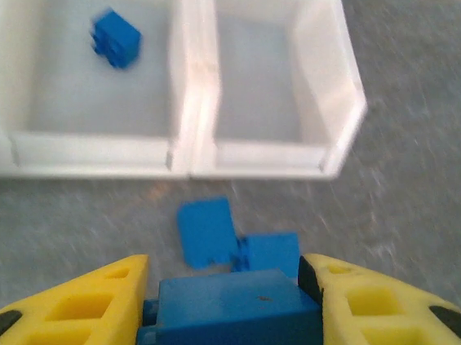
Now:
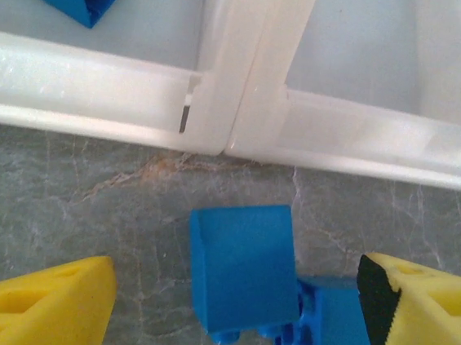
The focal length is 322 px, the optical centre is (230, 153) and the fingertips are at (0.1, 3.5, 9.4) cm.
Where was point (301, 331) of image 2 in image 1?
[243, 258]
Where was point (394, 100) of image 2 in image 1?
[287, 131]
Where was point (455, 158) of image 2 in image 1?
[312, 161]
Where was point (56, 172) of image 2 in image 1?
[101, 201]
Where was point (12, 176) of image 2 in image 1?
[78, 206]
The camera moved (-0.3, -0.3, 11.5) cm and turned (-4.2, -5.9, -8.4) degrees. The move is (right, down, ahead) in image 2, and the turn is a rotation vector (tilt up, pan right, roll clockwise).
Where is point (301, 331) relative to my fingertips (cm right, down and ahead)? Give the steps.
In image 1: (243, 258)
Lens distortion: small
Corrected for the turn = (243, 258) rotated by (4.2, 5.9, 8.4) degrees = (262, 236)
Shift in y = 236 - 331 = -95 px
Pixels from centre = 236 - 153 = 83 px
Depth = (focal length * move down - pixels from centre * move ahead) / shift = (322 * (-0.3) - 83 * 11.5) / (-95) = (-96.6 - 954.5) / (-95) = -1051.1 / (-95) = 11.1 cm
Right of the camera = (x - centre x) * depth / focal length = (301 - 230) * 11.1 / 322 = 2.4 cm
Down from the camera = (y - centre y) * depth / focal length = (331 - 153) * 11.1 / 322 = 6.1 cm
Offset = (right, down, depth) - fingertips = (2.4, 6.1, 11.1) - (0.1, 3.5, 9.4) = (2.3, 2.6, 1.7) cm
Between the fingers? no
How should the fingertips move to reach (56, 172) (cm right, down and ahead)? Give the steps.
In image 1: (101, 201)
Lens distortion: small
Corrected for the turn = (101, 201) rotated by (4.2, 5.9, 8.4) degrees = (135, 160)
Shift in x = 135 - 56 = 79 px
Pixels from centre = 135 - 230 = -95 px
Depth = (focal length * move right - pixels from centre * move ahead) / shift = (322 * (-0.3) - (-95) * 11.5) / 79 = (-96.6 - (-1092.5)) / 79 = 995.9 / 79 = 12.6 cm
Right of the camera = (x - centre x) * depth / focal length = (56 - 230) * 12.6 / 322 = -6.8 cm
Down from the camera = (y - centre y) * depth / focal length = (172 - 153) * 12.6 / 322 = 0.7 cm
Offset = (right, down, depth) - fingertips = (-6.8, 0.7, 12.6) - (0.1, 3.5, 9.4) = (-6.9, -2.8, 3.2) cm
Between the fingers? no
